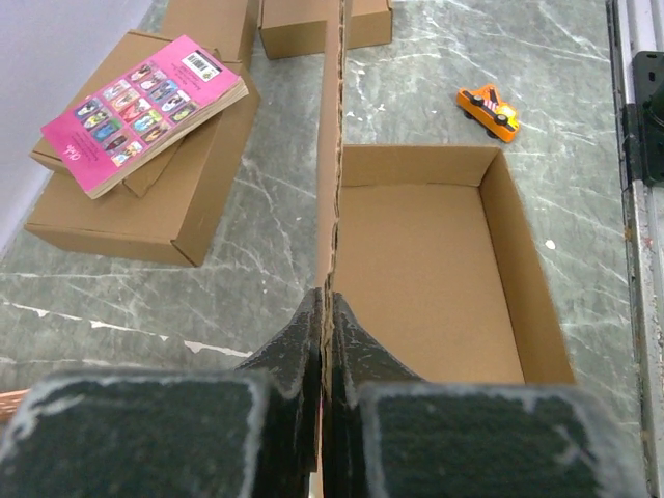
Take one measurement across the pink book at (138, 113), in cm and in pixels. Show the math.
True size ≈ 19.5 cm
Edge pixels: (66, 165), (216, 60)
Size in the image = √((216 − 66)² + (165 − 60)²) = 183 px
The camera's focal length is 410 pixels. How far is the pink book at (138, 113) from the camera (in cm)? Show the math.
Depth = focal length × true size ÷ size in the image = 410 × 19.5 ÷ 183 = 43.7 cm
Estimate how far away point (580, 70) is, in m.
0.517
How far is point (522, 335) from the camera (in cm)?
37.1
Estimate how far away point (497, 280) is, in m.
0.408
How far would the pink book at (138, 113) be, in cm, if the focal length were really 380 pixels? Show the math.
Depth = focal length × true size ÷ size in the image = 380 × 19.5 ÷ 183 = 40.5 cm
